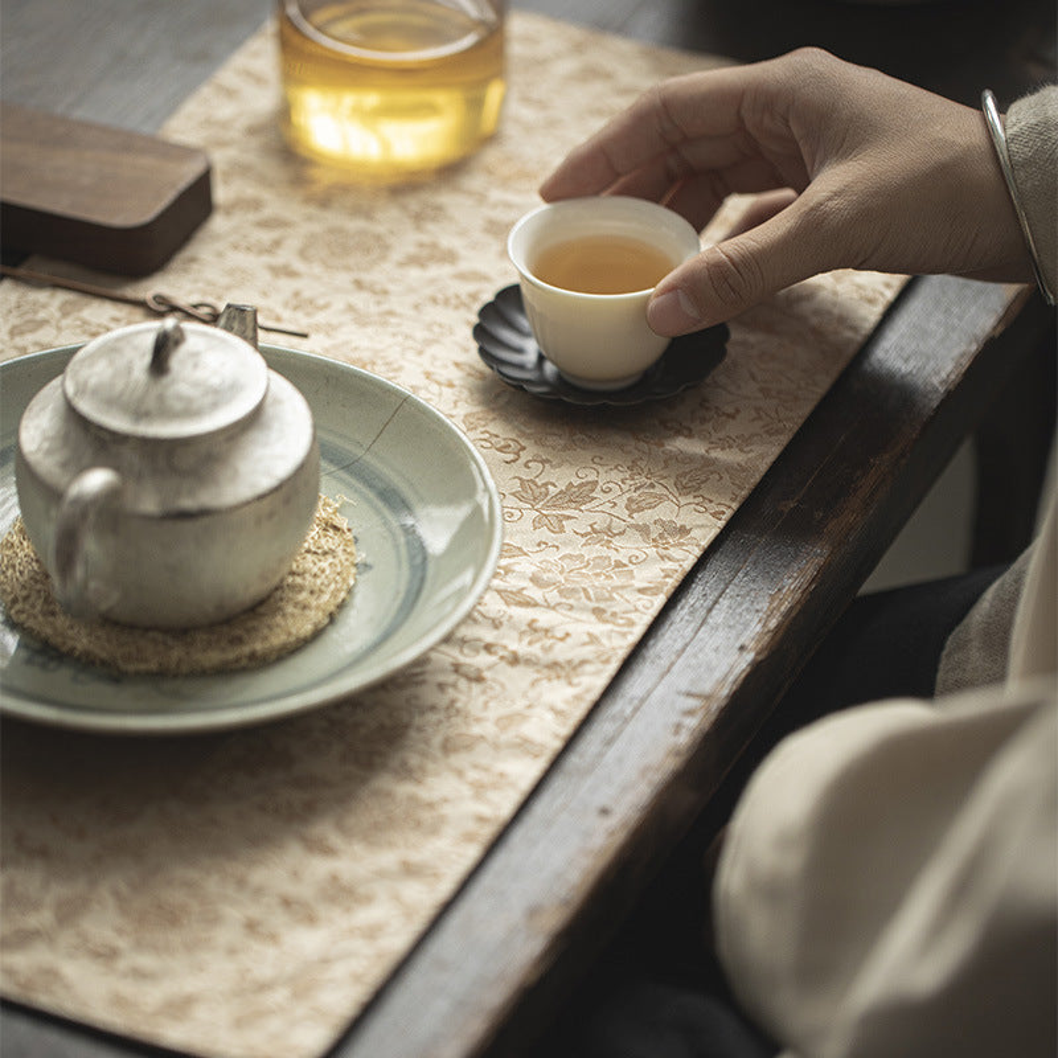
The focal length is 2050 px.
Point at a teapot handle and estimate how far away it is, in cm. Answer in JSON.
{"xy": [77, 538], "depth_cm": 58.4}
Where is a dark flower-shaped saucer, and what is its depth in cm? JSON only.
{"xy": [545, 377], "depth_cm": 77.9}
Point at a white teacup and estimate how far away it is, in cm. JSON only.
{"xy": [597, 316], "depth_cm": 74.5}
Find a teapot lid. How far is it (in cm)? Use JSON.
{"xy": [165, 381], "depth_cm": 59.9}
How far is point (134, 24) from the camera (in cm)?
99.8
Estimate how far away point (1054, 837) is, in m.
0.534
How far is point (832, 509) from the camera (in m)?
0.735
